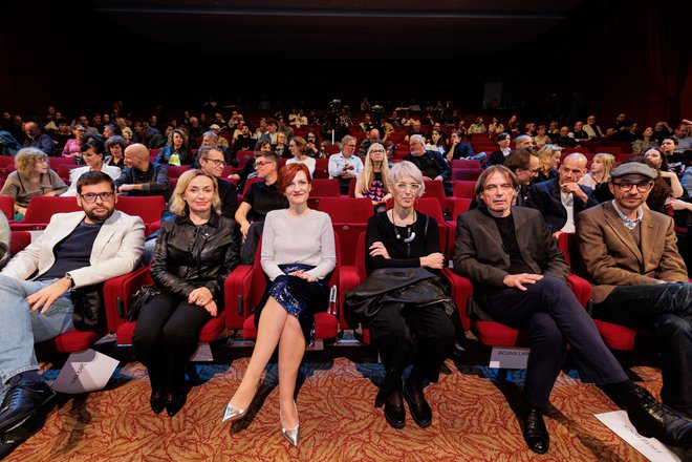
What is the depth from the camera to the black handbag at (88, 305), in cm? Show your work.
Opposite edges: (88, 285), (88, 331)
Physical span parallel to the image plane ≈ 19.3 cm
Span in the image = 331 − 285 = 46 px
Focal length ≈ 380 px
Depth = focal length × physical span ÷ span in the image = 380 × 19.3 ÷ 46 = 159.4 cm
